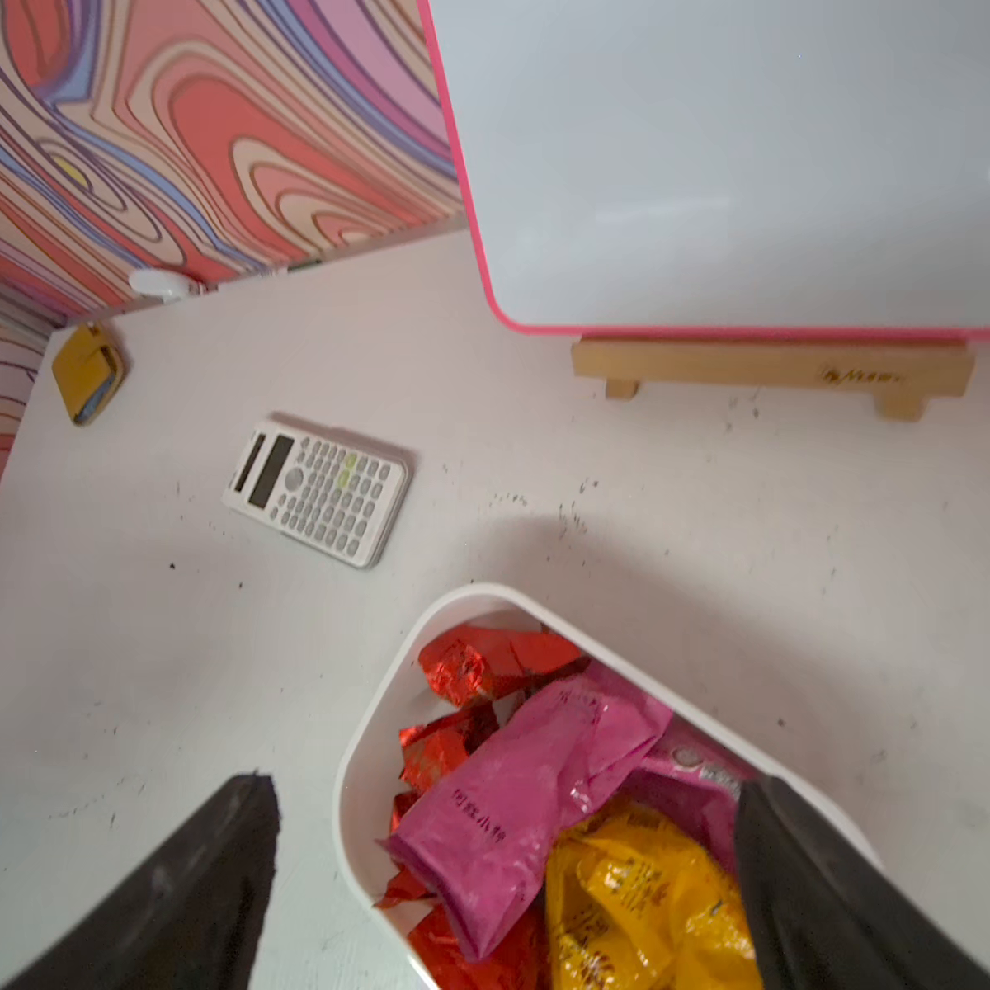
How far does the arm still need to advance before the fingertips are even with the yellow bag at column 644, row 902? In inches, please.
2.5 inches.
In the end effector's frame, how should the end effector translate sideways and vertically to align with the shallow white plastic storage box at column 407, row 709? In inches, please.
Left: 2.7 inches; down: 6.4 inches.
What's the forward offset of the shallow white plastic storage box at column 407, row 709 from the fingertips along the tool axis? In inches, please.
7.0 inches.
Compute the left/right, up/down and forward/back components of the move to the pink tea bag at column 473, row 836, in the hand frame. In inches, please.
Left: 0.8 inches; down: 4.9 inches; forward: 3.1 inches.
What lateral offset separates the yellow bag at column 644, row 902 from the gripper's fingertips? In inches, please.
Right: 1.8 inches.
